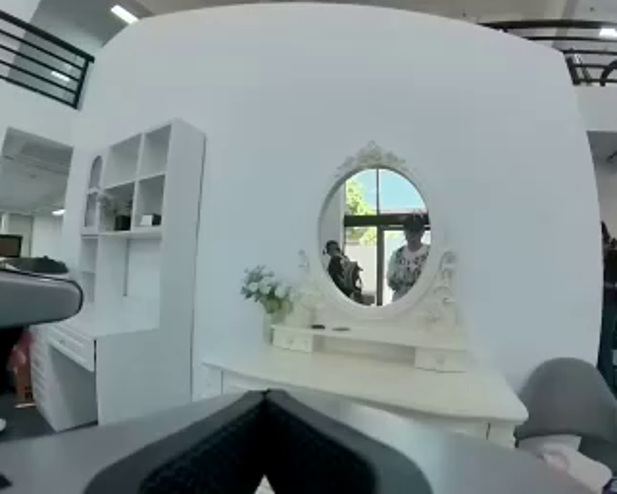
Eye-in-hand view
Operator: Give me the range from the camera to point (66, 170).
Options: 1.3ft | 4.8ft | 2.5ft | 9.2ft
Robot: 9.2ft
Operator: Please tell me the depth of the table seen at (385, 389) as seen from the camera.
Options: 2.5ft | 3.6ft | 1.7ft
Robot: 2.5ft
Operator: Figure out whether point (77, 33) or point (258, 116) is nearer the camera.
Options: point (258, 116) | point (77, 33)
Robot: point (258, 116)
